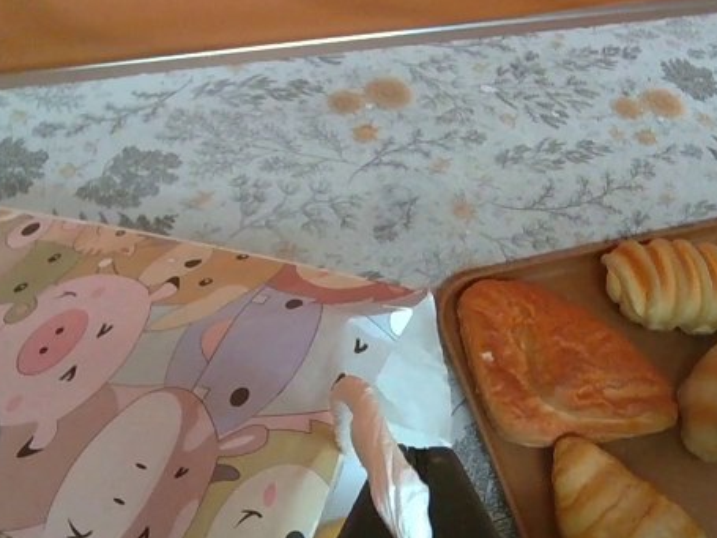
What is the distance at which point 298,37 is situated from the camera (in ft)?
1.92

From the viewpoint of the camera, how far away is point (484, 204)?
470 mm

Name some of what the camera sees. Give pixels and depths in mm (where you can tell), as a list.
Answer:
- bag (106, 425)
- ridged roll (706, 286): 387 mm

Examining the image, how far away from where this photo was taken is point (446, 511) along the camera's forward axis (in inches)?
2.73

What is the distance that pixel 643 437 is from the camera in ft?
1.21

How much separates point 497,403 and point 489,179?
0.654 ft

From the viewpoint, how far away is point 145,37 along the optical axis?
54.5 cm

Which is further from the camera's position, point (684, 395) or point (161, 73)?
point (161, 73)

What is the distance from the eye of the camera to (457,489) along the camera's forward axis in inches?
2.93

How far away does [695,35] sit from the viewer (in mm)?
622

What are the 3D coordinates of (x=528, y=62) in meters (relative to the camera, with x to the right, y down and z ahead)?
(0.162, -0.197, 0.572)

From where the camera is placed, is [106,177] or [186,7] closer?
[106,177]

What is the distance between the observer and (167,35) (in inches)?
21.65

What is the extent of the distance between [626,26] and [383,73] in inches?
11.04

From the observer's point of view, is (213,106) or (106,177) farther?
(213,106)

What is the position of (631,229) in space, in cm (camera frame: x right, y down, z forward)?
(21.4, -3.1, 46.6)

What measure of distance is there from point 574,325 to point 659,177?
21.8 cm

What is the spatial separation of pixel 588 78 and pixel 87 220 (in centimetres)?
45.0
